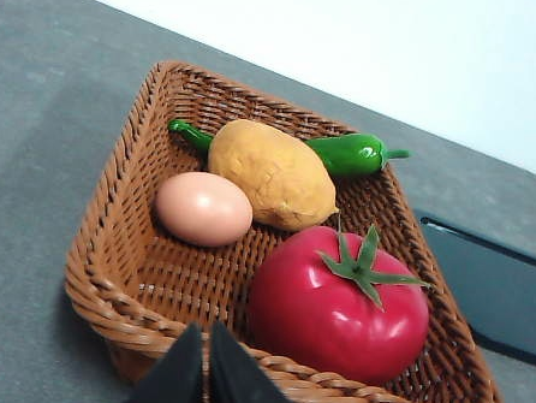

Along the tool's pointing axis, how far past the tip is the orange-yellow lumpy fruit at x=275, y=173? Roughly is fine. 23 cm
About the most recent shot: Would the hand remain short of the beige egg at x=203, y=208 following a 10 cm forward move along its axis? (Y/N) Y
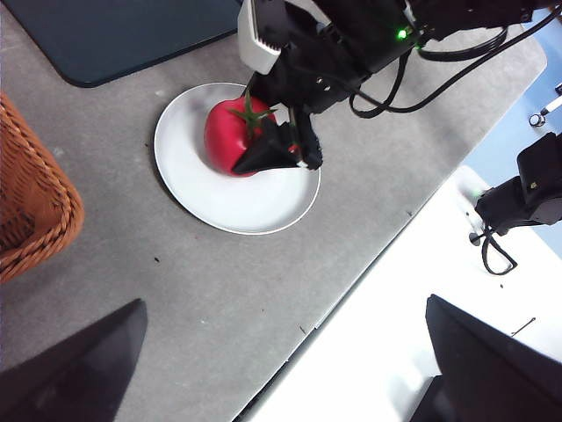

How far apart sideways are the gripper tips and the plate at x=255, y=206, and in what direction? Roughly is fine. left by 4 cm
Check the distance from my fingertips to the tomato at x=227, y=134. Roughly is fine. 29 cm
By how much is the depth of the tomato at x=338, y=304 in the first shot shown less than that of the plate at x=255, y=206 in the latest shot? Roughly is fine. 20 cm
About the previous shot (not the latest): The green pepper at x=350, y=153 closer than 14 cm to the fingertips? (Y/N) N
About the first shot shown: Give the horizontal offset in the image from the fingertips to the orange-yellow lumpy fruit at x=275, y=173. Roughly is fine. right by 4 cm
